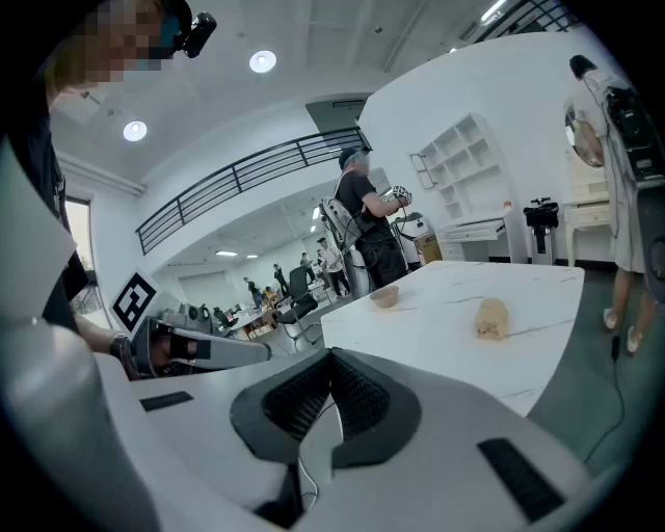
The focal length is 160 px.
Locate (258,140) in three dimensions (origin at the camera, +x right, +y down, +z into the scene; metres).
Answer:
(-1.695, -2.970, 2.788)

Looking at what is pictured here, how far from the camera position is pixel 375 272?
1025 mm

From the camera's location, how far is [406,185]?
2618 mm

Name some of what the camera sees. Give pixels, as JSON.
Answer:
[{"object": "sponge", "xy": [490, 319]}, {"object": "bowl", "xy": [384, 296]}]

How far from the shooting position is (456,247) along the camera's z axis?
166.3cm

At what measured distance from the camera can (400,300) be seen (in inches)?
21.96

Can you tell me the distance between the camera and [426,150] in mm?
1725

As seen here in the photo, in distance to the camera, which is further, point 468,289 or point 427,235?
point 427,235

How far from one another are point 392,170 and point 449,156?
1.492 meters

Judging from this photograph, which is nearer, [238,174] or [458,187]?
[458,187]

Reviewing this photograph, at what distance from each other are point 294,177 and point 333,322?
3112mm

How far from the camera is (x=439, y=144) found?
152.5 cm

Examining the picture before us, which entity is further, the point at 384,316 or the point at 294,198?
the point at 294,198

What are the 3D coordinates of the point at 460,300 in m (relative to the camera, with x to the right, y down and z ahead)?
(0.373, 0.089, 0.376)

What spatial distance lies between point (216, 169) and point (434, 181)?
4.229m

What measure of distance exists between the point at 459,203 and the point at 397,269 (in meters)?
1.714

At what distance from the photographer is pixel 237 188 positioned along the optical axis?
2.757 m

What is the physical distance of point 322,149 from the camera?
304.7 cm
